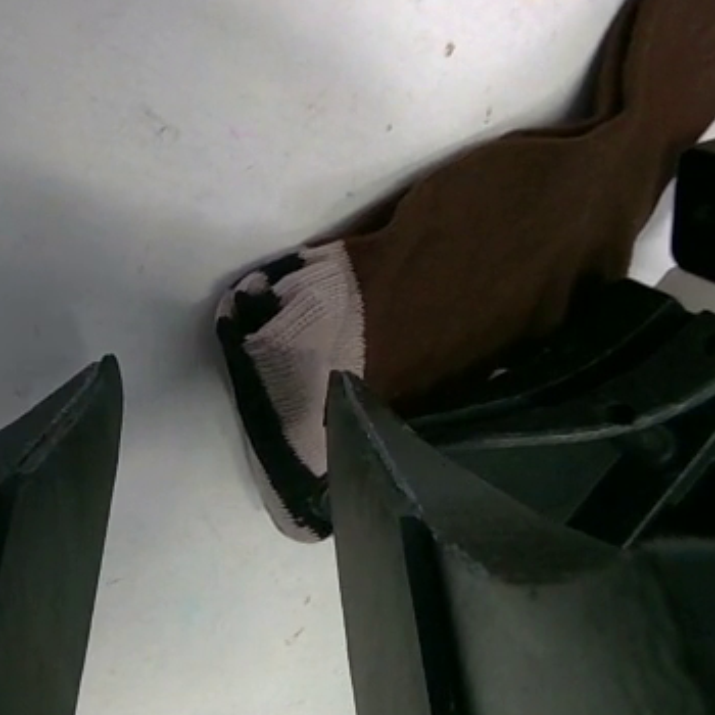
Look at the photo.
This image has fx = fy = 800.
measured fingertip distance to the brown sock at (468,268): 3.5 inches
